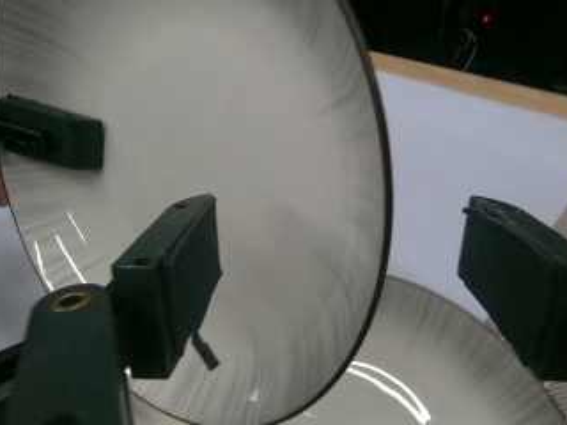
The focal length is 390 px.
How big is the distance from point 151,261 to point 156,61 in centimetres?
10.7

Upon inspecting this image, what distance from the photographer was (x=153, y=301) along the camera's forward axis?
69 millimetres

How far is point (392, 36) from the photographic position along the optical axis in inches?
59.14

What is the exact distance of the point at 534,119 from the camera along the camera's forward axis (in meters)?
0.35

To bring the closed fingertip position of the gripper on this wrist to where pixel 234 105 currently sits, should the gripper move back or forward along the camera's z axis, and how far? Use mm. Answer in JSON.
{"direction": "forward", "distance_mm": 28}

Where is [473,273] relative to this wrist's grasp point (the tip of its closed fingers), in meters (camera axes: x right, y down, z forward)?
(0.032, 0.009, -0.017)

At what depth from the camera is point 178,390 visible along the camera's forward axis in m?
0.16

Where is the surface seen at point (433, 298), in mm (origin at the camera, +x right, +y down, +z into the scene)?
(69, 40, 174)

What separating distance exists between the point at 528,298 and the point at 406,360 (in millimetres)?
119

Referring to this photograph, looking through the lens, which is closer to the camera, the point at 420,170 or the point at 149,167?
the point at 149,167

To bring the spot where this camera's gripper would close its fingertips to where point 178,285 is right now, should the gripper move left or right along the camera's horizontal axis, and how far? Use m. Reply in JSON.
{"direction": "left", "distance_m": 0.037}

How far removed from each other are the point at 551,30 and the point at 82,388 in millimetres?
1712

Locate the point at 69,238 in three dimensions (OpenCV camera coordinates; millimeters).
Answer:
(-98, 12, 183)

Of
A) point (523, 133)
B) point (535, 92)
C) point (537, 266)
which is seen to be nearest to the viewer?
point (537, 266)

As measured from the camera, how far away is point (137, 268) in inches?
2.67

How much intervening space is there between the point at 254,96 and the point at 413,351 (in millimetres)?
136

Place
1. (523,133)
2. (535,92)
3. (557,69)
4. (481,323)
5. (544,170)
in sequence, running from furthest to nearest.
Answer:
(557,69)
(535,92)
(523,133)
(544,170)
(481,323)

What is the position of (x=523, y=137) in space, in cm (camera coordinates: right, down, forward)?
(21.7, -6.8, 33.2)

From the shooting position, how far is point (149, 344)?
7.1 centimetres

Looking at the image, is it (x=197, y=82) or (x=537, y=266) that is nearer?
(x=537, y=266)

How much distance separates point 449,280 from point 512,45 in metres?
1.64

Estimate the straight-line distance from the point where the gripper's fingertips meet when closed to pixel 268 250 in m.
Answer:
0.04

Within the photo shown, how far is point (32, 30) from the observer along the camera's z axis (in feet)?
0.52

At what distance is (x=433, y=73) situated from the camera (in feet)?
1.58

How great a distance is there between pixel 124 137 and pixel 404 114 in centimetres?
30.1

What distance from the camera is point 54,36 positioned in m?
0.16

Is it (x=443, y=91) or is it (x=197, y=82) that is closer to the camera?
(x=197, y=82)
